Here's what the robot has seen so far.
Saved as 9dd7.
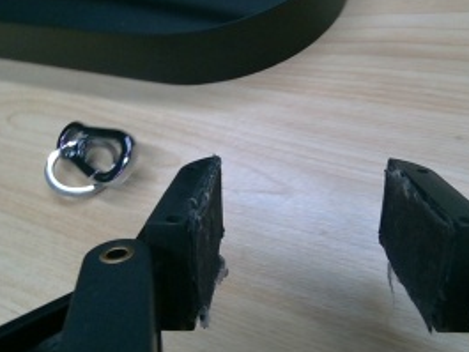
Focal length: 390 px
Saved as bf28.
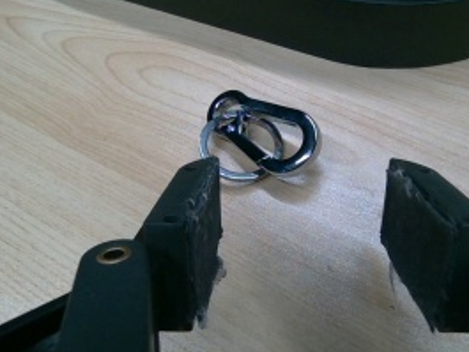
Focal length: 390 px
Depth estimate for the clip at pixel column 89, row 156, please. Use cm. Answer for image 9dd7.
17.7
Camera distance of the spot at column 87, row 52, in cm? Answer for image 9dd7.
19.7
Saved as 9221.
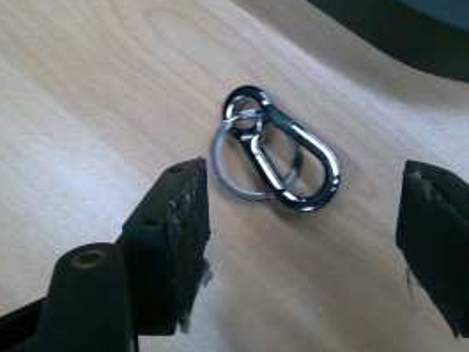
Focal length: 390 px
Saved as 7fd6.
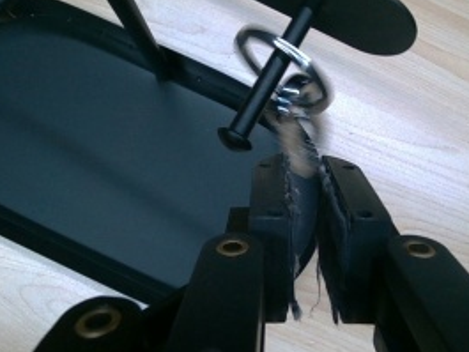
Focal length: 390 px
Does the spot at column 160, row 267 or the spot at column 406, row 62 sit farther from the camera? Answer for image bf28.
spot at column 406, row 62
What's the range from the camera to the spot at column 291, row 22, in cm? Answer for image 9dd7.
16.8
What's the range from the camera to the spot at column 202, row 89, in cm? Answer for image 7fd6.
28.4
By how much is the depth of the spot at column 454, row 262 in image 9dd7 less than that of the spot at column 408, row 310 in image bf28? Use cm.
3.7
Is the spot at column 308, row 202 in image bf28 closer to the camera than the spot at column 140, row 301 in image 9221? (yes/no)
No
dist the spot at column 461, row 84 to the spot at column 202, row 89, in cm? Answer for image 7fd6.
19.5
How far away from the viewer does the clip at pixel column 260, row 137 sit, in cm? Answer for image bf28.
14.5
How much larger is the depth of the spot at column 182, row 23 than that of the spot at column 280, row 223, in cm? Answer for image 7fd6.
21.6
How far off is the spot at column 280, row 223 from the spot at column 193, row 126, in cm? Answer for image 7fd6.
21.1
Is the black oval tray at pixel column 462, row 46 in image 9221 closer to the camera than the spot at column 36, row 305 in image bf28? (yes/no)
Yes
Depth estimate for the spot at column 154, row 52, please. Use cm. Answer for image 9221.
14.1
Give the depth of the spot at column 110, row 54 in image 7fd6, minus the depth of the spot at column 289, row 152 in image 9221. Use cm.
16.2
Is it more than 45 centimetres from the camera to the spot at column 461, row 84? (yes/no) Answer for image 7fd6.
No
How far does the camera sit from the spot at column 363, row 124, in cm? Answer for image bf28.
13.9
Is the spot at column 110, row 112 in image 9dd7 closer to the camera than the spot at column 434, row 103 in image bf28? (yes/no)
No
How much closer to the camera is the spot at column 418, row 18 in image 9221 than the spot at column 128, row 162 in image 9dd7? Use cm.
5.2
